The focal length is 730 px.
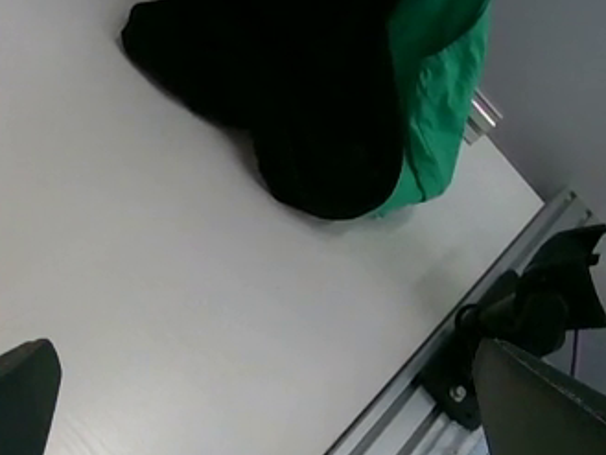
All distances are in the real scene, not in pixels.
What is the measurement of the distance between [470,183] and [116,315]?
0.453 meters

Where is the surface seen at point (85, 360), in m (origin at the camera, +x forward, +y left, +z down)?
(0.481, 0.148, 0.090)

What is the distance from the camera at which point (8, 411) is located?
120mm

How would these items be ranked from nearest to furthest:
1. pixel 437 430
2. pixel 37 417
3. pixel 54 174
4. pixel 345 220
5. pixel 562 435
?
pixel 562 435 → pixel 37 417 → pixel 54 174 → pixel 437 430 → pixel 345 220

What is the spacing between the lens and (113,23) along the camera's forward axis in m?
0.648

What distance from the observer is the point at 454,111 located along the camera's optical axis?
2.214 ft

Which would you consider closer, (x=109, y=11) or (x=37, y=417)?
(x=37, y=417)

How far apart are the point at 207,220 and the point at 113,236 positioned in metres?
0.085

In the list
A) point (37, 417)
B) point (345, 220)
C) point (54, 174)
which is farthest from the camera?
point (345, 220)

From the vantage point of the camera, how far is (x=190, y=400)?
1.660 ft

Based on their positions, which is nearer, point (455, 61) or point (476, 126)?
point (455, 61)

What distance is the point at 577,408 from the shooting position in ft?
0.339

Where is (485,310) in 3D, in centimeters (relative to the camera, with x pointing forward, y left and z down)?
(66.9, -16.7, 7.7)

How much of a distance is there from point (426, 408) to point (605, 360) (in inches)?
10.70

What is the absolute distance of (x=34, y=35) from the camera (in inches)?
23.39

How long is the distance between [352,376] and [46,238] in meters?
0.265

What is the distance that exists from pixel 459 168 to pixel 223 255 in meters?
0.342

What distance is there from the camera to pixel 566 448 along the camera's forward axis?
0.105 meters

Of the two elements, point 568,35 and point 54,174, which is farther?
point 568,35

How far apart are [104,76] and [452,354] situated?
1.279 feet

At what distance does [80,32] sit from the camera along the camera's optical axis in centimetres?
62.1

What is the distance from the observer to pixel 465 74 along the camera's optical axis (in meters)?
0.658

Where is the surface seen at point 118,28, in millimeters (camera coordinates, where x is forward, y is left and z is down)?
(647, 164, -176)
